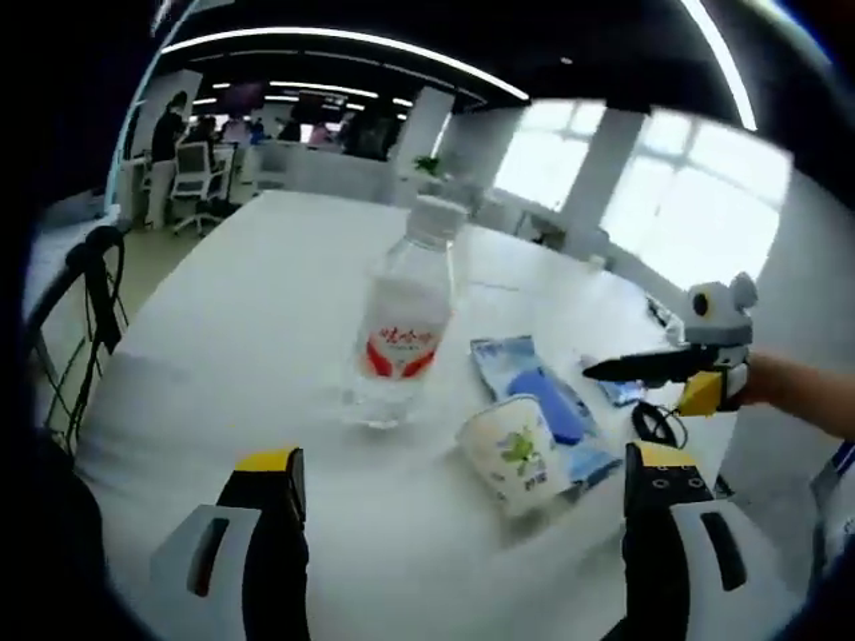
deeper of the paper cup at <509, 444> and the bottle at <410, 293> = The paper cup.
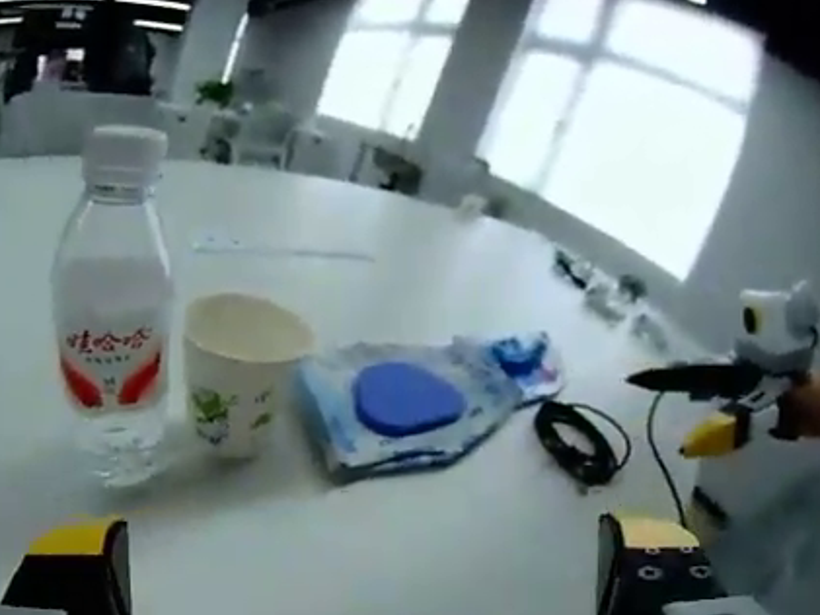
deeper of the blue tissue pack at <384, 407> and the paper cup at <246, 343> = The blue tissue pack.
